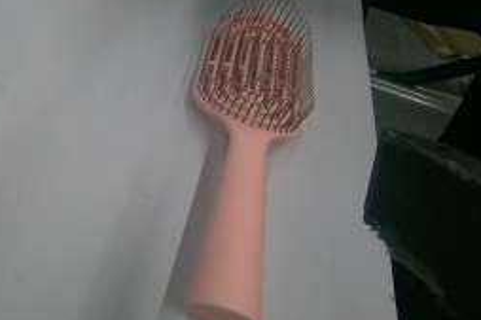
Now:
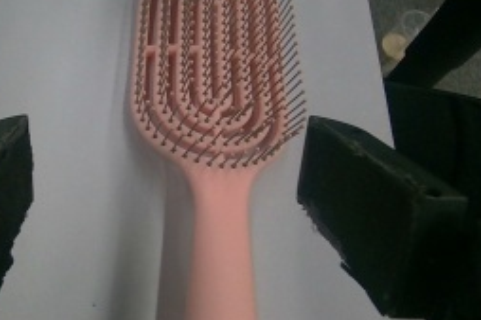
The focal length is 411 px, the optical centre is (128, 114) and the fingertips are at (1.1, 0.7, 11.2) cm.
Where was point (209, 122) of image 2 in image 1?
[246, 104]
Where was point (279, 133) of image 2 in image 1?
[295, 121]
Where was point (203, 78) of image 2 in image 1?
[245, 83]
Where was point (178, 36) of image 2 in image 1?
[232, 59]
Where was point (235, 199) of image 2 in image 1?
[257, 145]
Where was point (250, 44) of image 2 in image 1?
[281, 74]
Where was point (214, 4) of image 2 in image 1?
[259, 47]
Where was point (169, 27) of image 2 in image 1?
[226, 53]
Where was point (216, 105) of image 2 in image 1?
[252, 98]
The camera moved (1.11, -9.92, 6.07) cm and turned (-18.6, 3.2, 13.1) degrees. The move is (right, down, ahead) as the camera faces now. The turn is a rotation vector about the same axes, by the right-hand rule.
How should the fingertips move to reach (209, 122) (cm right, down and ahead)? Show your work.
In image 1: (246, 104)
Lens distortion: small
Without the rotation = (246, 104) rotated by (18.6, -3.2, -13.1) degrees = (208, -60)
Disparity in y = -60 - 122 = -182 px
Pixels from centre = -60 - 114 = -174 px
Depth = (focal length * move down - pixels from centre * move ahead) / disparity = (411 * (-9.92) - (-174) * 6.07) / (-182) = (-4077.12 - (-1056.18)) / (-182) = -3020.94 / (-182) = 16.6 cm
Right of the camera = (x - centre x) * depth / focal length = (209 - 128) * 16.6 / 411 = 3.3 cm
Down from the camera = (y - centre y) * depth / focal length = (122 - 114) * 16.6 / 411 = 0.3 cm
Offset = (right, down, depth) - fingertips = (3.3, 0.3, 16.6) - (1.1, 0.7, 11.2) = (2.2, -0.4, 5.4) cm
Between the fingers? no
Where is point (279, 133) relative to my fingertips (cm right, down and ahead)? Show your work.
In image 1: (295, 121)
Lens distortion: small
Without the rotation = (295, 121) rotated by (18.6, -3.2, -13.1) degrees = (260, -52)
Disparity in y = -52 - 133 = -185 px
Pixels from centre = -52 - 114 = -166 px
Depth = (focal length * move down - pixels from centre * move ahead) / disparity = (411 * (-9.92) - (-166) * 6.07) / (-185) = (-4077.12 - (-1007.62)) / (-185) = -3069.5 / (-185) = 16.6 cm
Right of the camera = (x - centre x) * depth / focal length = (279 - 128) * 16.6 / 411 = 6.1 cm
Down from the camera = (y - centre y) * depth / focal length = (133 - 114) * 16.6 / 411 = 0.8 cm
Offset = (right, down, depth) - fingertips = (6.1, 0.8, 16.6) - (1.1, 0.7, 11.2) = (5.0, 0.1, 5.4) cm
Between the fingers? no
